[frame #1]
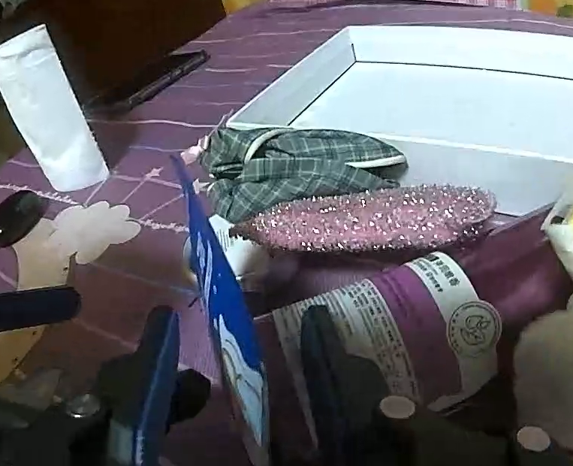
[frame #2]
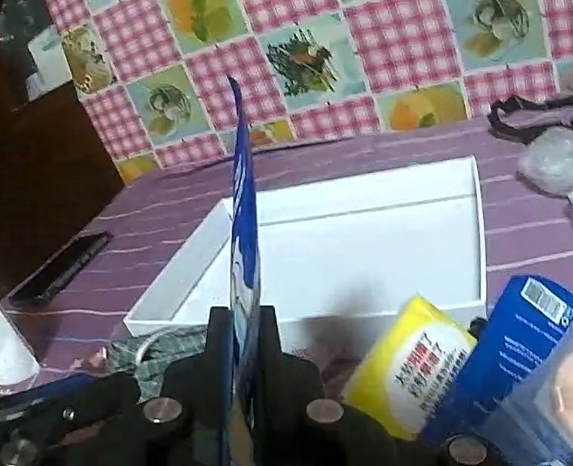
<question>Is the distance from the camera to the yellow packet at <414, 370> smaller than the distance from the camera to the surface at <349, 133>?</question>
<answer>yes</answer>
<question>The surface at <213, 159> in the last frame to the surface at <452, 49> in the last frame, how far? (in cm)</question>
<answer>40.3 cm</answer>
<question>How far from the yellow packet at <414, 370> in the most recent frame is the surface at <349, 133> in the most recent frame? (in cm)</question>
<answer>49.6 cm</answer>
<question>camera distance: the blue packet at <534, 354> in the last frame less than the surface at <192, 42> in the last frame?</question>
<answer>yes</answer>
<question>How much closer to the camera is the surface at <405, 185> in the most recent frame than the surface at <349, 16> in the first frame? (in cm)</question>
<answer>13.9 cm</answer>
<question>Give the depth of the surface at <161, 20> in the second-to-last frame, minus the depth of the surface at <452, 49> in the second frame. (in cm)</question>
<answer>31.6 cm</answer>
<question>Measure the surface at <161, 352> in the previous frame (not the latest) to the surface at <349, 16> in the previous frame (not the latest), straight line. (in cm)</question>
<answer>56.9 cm</answer>
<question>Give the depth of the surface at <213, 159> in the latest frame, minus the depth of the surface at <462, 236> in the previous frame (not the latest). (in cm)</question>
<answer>57.0 cm</answer>
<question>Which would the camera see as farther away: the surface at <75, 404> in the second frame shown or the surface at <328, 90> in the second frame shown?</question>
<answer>the surface at <328, 90> in the second frame shown</answer>
